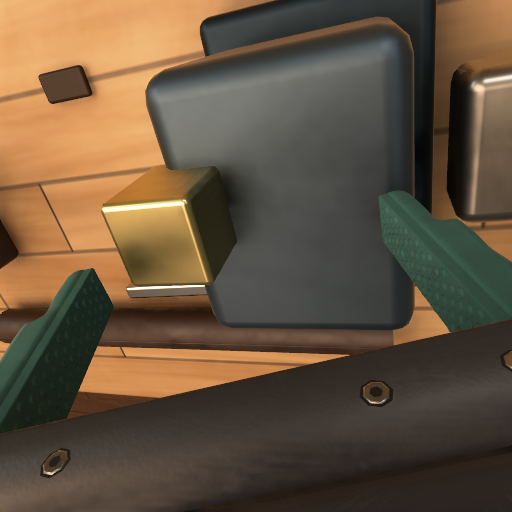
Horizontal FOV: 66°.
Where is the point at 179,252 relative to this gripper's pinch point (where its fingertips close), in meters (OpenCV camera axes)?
(-0.024, -0.001, 0.002)

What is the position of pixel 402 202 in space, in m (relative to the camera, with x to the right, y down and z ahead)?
(0.050, -0.018, 0.133)

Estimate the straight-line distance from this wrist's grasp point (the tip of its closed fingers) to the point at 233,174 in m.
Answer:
0.04

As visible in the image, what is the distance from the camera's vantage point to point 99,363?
0.53 metres

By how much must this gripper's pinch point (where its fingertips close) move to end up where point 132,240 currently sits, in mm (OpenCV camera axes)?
(-43, -5, 5)

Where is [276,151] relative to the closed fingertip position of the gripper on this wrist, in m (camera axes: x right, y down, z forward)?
(0.015, -0.042, 0.007)

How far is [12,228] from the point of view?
0.43 metres

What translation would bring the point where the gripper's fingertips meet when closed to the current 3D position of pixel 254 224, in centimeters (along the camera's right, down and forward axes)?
(0.6, -1.4, 2.8)

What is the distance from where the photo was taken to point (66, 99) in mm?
329

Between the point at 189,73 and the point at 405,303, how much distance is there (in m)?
0.14

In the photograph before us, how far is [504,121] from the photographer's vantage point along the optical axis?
6.31 inches

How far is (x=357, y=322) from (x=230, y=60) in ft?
0.43

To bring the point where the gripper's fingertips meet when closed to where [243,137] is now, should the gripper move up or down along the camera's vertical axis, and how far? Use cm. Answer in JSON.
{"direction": "up", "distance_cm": 4.8}

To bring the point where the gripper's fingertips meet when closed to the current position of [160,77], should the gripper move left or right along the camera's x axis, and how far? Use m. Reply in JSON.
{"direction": "left", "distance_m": 0.033}

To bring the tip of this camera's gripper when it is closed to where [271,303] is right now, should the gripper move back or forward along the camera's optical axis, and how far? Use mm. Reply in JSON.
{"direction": "forward", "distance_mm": 50}

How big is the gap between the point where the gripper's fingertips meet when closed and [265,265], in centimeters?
4.0

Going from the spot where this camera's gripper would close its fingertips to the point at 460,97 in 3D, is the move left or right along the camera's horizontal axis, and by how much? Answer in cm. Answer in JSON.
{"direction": "right", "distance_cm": 9.3}

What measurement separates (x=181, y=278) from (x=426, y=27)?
192mm

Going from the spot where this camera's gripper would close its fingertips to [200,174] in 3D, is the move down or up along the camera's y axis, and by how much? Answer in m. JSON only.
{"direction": "up", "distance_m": 0.033}

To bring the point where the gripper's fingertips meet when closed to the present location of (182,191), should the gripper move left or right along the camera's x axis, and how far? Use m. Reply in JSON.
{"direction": "left", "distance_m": 0.021}
